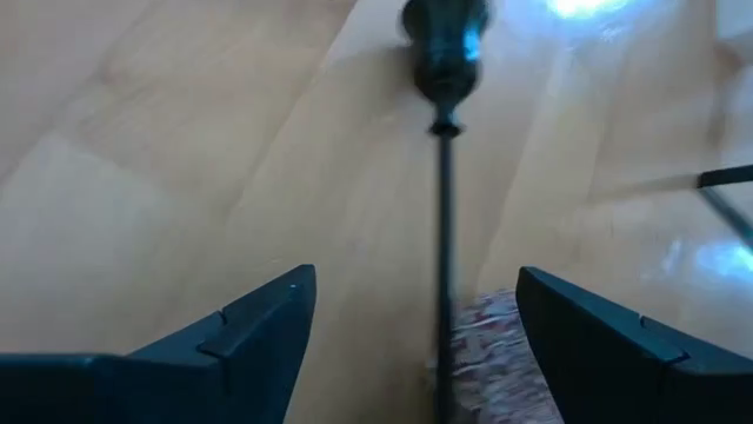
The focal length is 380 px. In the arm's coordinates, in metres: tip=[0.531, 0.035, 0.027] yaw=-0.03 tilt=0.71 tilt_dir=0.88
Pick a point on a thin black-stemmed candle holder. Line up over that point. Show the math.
Thin black-stemmed candle holder: pixel (446, 200)
Spot straight below the gripper: (375, 283)
Offset right in the image ≈ 0.014 m
Offset up in the image ≈ 0.025 m
Image right, in the arm's axes = (cos(yaw), sin(yaw)) = (cos(-0.03), sin(-0.03)) = (1.000, -0.030)
Image up, in the arm's axes = (-sin(yaw), cos(yaw)) = (0.030, 1.000)
Move = offset right × image right + offset up × image up = 0.014 × (1.000, -0.030) + 0.025 × (0.030, 1.000) = (0.015, 0.025) m
Goal = tip + move = (0.531, 0.035) + (0.015, 0.025) = (0.546, 0.060) m
Distance to move = √(0.015² + 0.025²) = 0.029 m
Lined up already (within 0.02 m)? 0.029 ≥ 0.02, so no
